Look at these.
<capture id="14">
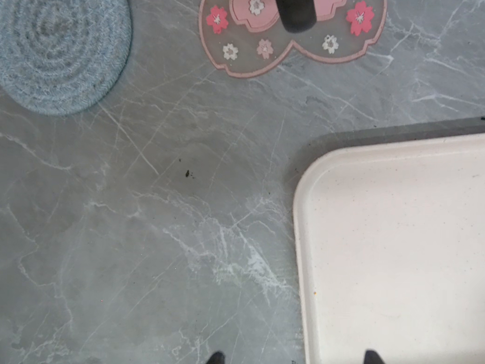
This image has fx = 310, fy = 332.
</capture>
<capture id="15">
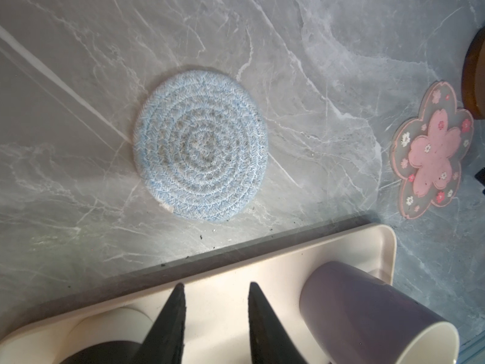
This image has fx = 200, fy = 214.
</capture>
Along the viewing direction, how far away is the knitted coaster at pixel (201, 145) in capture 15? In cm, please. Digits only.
15.0
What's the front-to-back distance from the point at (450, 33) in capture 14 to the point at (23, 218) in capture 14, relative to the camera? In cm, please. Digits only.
8.7
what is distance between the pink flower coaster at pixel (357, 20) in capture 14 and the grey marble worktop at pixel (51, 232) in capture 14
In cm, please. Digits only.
25.2
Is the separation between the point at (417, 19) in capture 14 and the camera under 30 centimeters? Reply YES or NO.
YES
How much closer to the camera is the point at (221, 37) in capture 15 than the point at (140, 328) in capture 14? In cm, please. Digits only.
9.0
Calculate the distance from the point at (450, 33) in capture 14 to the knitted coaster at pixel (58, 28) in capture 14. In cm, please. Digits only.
25.5
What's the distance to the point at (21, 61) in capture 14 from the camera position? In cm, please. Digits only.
24.8
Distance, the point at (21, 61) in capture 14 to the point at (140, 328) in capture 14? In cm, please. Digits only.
19.3
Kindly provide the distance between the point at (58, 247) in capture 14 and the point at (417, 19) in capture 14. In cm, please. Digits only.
28.5
